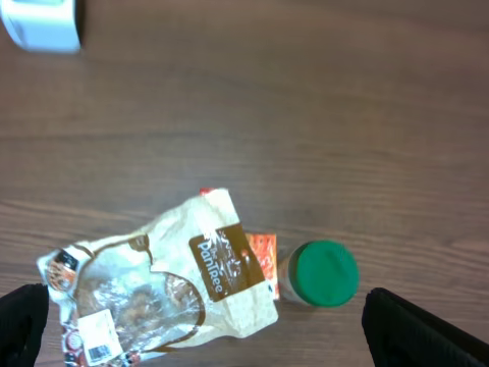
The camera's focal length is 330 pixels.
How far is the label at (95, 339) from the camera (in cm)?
33.0
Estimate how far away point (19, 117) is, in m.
0.425
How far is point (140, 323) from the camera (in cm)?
33.9
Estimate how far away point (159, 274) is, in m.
0.348
